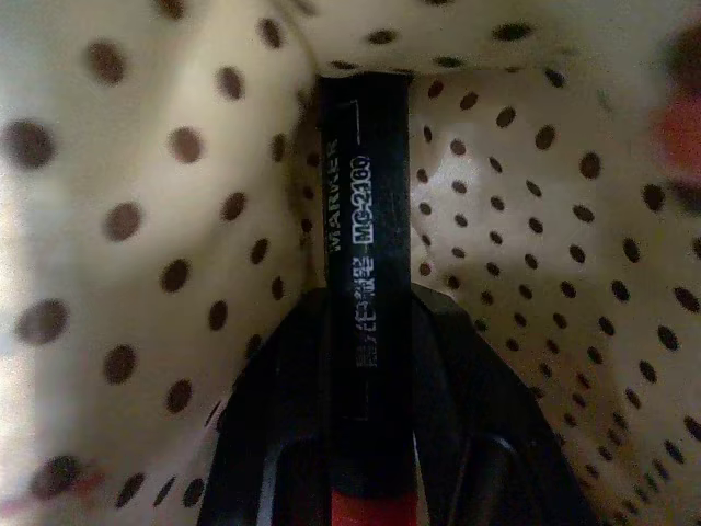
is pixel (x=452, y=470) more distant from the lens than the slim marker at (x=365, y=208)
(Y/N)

N

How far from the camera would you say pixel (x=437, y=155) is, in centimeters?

11.4 cm.

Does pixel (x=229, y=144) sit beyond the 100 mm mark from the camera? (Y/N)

N

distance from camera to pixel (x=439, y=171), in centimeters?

I'd estimate 11.6 cm.

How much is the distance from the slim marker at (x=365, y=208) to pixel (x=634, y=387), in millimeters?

About 78 mm apart.

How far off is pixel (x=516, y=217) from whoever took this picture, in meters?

Approximately 0.107 m.

